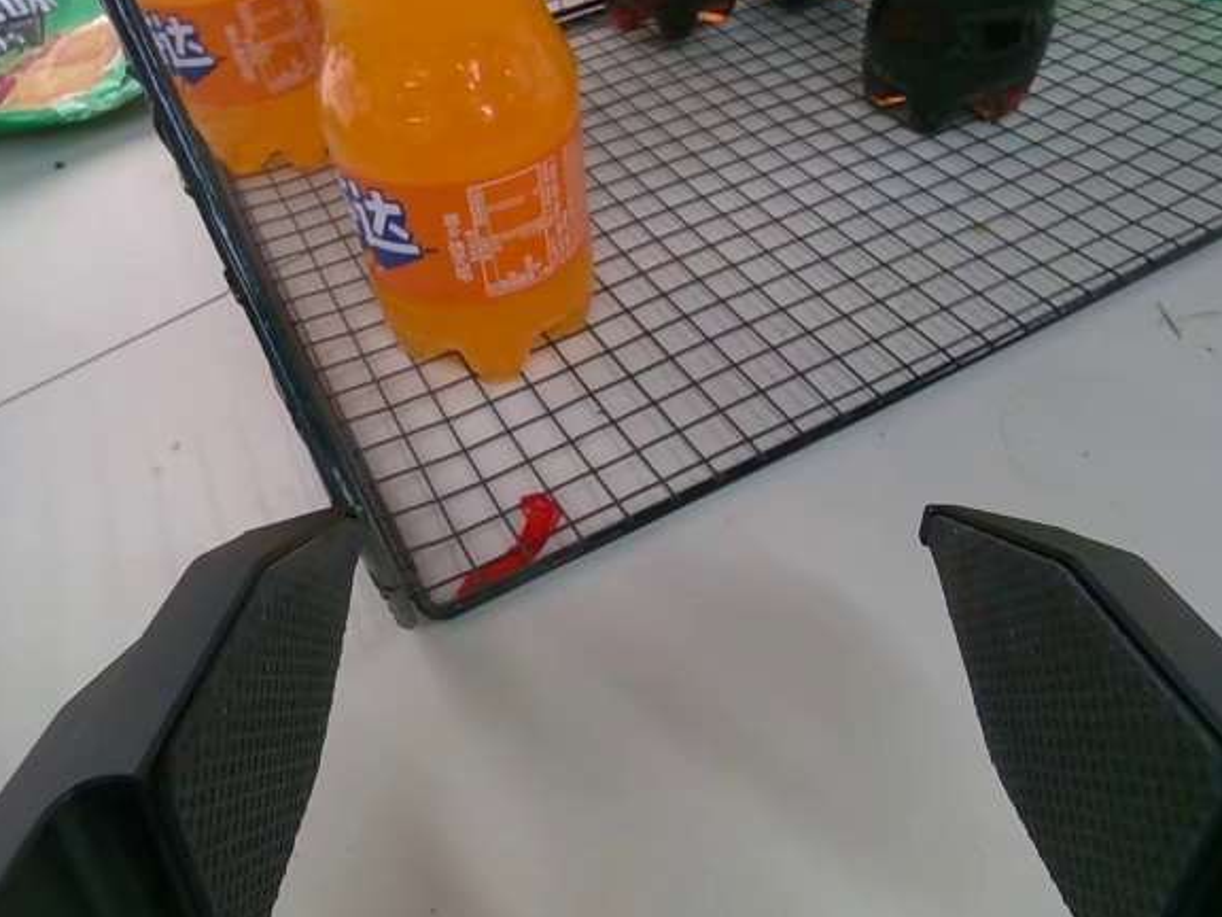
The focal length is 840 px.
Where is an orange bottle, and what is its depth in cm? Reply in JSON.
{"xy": [450, 98], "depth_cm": 18.3}
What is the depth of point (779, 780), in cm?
15.9
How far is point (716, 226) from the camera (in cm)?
27.5
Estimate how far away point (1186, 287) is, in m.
0.24
